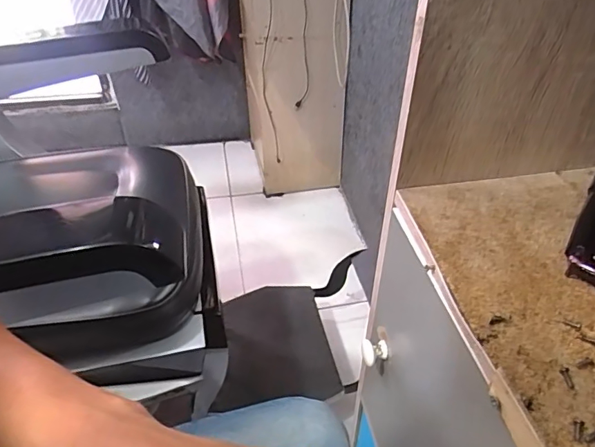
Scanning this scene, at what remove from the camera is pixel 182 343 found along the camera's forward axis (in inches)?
27.15

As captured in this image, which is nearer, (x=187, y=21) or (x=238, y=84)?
(x=187, y=21)

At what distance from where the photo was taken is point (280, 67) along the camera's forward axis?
150.0 cm

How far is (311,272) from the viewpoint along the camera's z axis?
1458 millimetres

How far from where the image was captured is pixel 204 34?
5.161 ft

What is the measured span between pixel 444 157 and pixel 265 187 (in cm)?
145.9

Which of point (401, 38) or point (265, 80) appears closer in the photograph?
point (401, 38)

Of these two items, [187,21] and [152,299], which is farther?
[187,21]

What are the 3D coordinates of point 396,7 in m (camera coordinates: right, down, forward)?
(0.224, -0.489, 1.043)

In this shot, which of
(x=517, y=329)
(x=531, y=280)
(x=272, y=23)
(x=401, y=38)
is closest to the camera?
(x=517, y=329)

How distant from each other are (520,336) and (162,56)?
0.820 m

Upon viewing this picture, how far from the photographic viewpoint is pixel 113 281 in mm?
459

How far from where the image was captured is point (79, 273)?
0.447 meters

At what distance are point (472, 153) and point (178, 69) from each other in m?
1.683

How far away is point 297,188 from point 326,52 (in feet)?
1.792

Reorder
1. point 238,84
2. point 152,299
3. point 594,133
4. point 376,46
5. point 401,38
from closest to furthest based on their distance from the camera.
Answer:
point 594,133, point 152,299, point 401,38, point 376,46, point 238,84

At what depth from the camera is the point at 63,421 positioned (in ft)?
0.783

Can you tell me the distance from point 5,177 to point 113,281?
0.588 meters

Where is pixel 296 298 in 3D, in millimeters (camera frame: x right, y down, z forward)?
(-2, 193, 1205)

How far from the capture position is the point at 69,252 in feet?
1.413

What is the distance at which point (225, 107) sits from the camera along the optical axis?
194.8 cm

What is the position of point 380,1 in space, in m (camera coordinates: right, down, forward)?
(0.209, -0.557, 1.159)

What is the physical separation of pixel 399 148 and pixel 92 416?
9.68 inches
